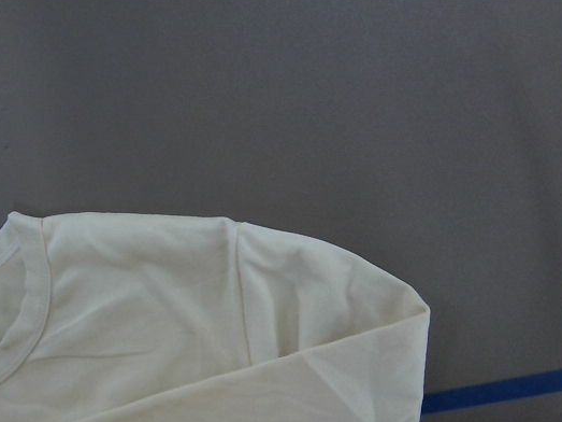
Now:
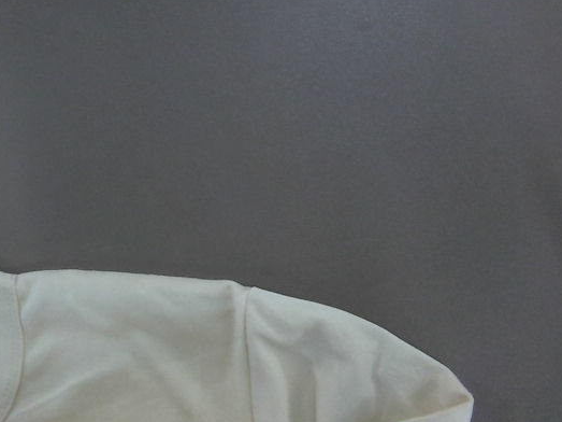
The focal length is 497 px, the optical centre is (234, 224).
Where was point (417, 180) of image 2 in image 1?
[384, 125]
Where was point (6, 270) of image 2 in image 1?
[33, 215]
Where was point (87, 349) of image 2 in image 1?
[105, 280]
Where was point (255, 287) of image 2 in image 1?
[245, 222]
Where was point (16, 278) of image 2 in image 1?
[42, 221]
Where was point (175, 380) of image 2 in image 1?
[180, 303]
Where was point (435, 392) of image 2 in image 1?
[399, 306]
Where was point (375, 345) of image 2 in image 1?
[348, 268]
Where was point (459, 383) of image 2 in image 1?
[418, 298]
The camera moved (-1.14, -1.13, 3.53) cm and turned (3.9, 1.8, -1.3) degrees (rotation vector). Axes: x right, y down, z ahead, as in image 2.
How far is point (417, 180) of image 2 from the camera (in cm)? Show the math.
Match in image 1: (384, 125)
Lens distortion: small
With the camera's turn undone = (384, 125) rotated by (-3.9, -1.8, 1.3) degrees = (367, 164)
Disparity in x = 367 − 417 = -50 px
Pixels from centre = 367 − 234 = 133 px
Depth = (focal length × move right − pixels from centre × move ahead) ÷ disparity = (497 × (-1.14) − 133 × 3.53) ÷ (-50) = (-566.58 − 469.49) ÷ (-50) = -1036.07 ÷ (-50) = 20.7 cm
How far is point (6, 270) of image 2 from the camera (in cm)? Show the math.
Match in image 1: (33, 215)
Lens distortion: small
With the camera's turn undone = (33, 215) rotated by (-3.9, -1.8, 1.3) degrees = (14, 244)
Disparity in y = 244 − 270 = -26 px
Pixels from centre = 244 − 224 = 20 px
Depth = (focal length × move down − pixels from centre × move ahead) ÷ disparity = (497 × (-1.13) − 20 × 3.53) ÷ (-26) = (-561.61 − 70.6) ÷ (-26) = -632.21 ÷ (-26) = 24.3 cm
